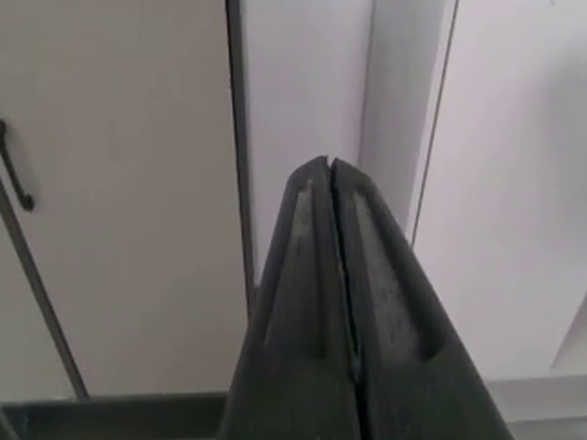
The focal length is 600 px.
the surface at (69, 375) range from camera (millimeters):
725
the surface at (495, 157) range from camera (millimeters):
542
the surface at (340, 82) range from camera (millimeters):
756
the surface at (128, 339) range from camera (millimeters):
686
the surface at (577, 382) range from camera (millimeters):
883
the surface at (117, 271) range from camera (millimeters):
614
